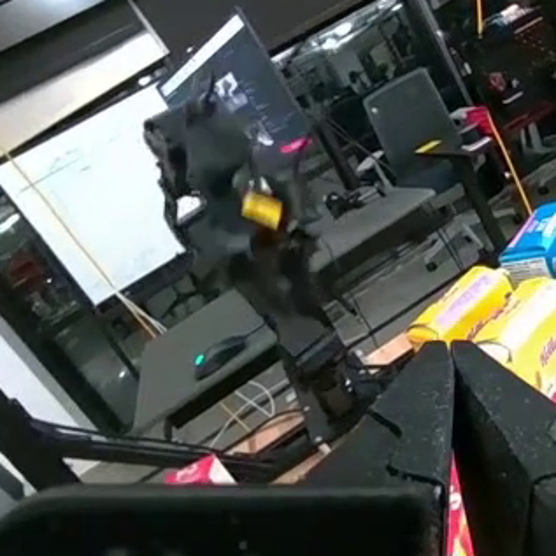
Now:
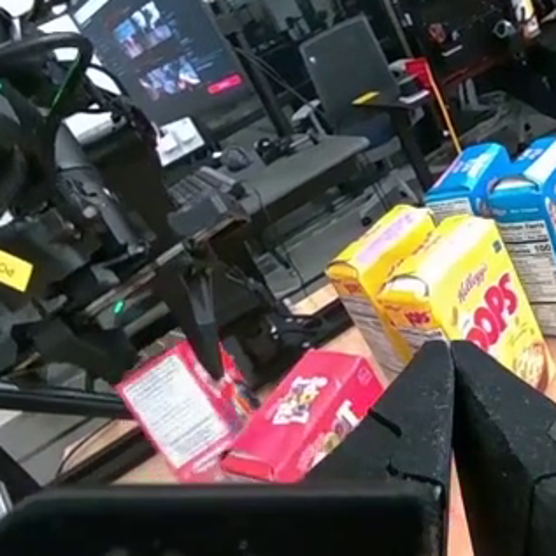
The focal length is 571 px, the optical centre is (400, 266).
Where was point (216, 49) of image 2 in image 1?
[289, 113]
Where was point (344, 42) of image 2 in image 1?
[406, 94]
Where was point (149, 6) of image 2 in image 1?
[228, 77]
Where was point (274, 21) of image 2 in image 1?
[337, 77]
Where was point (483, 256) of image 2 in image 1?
out of view
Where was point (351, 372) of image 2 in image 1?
hidden
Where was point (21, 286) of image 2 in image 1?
moved
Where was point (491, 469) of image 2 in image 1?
on the gripper
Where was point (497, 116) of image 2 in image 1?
out of view
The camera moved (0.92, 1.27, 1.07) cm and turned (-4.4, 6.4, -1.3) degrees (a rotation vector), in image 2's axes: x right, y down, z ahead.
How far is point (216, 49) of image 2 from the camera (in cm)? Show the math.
Same point in image 1: (289, 113)
Lens distortion: small
Corrected for the turn = (289, 113) rotated by (4.4, -6.4, 1.3) degrees = (222, 56)
Parallax in y = 56 - 49 = 7 px, too small to triangulate
Estimated depth ≈ 112.8 cm
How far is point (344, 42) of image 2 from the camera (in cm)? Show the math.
Same point in image 1: (406, 94)
Lens distortion: small
Corrected for the turn = (406, 94) rotated by (4.4, -6.4, 1.3) degrees = (346, 43)
Parallax in x = 346 - 344 = 2 px, too small to triangulate
Estimated depth ≈ 335.0 cm
